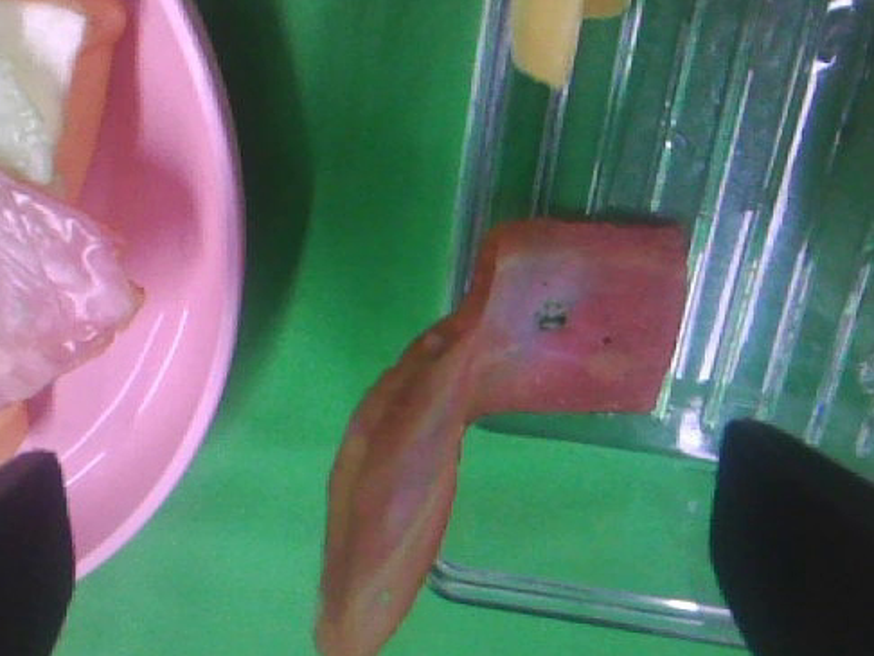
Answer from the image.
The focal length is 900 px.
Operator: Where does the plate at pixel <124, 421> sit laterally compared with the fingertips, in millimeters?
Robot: left: 59 mm
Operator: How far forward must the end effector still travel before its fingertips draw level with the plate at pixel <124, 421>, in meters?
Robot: around 0.084 m
